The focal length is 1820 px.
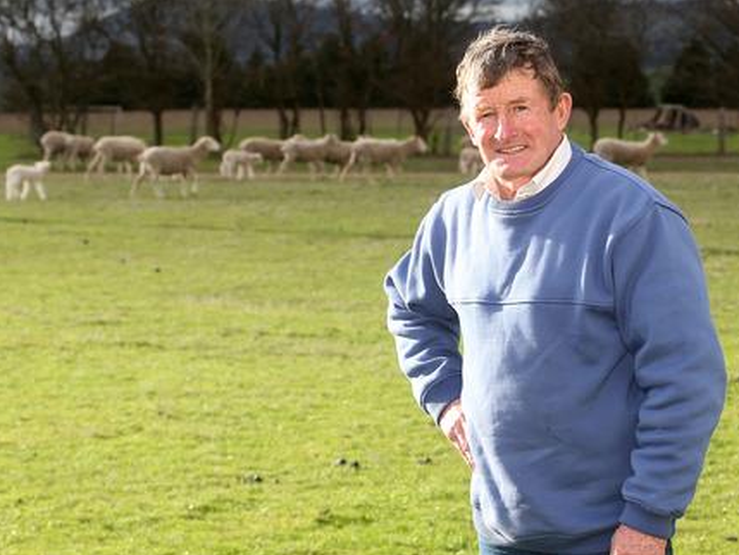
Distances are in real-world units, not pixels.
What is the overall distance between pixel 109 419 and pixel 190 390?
114cm

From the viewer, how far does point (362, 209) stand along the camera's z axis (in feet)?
102

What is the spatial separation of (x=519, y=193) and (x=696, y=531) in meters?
3.98

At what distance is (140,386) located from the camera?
461 inches

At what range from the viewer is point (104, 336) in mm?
14175

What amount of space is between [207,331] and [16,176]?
2181cm

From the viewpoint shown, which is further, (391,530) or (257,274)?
(257,274)

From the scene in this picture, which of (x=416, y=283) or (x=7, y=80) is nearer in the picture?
(x=416, y=283)

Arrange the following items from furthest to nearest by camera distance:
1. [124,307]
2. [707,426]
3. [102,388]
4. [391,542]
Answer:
[124,307], [102,388], [391,542], [707,426]

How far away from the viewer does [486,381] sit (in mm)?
3973

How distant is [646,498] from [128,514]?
4676mm

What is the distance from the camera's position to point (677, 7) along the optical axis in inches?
2952

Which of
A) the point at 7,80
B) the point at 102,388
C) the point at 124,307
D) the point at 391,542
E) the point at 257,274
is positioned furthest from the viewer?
the point at 7,80

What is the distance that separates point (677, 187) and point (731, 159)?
57.4 feet

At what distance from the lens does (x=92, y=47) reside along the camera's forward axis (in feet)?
241

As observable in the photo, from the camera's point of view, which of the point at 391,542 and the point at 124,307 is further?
the point at 124,307

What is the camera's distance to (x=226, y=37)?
235 feet

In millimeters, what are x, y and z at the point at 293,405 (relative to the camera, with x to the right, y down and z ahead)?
(-456, 773, 10948)

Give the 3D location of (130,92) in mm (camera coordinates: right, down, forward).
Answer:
(-9897, -7654, 75166)

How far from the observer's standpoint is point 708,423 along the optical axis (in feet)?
12.5

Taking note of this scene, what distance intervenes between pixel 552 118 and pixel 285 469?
5289mm

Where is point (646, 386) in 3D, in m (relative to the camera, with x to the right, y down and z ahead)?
(0.58, 0.23, 3.81)

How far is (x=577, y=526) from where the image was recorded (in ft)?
12.7
